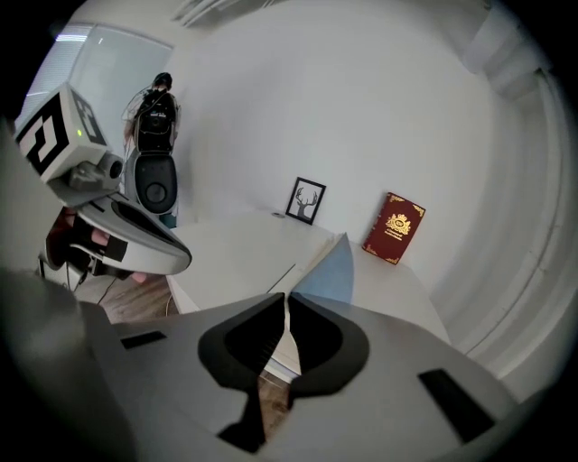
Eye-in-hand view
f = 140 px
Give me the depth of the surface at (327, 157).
Its depth is about 0.58 m.
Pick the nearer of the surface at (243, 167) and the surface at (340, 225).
Closer: the surface at (340, 225)
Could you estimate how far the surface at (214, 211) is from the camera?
I'd say 0.99 m.
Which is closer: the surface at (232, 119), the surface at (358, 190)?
That's the surface at (358, 190).
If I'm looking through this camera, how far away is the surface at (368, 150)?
That's 0.50 m.
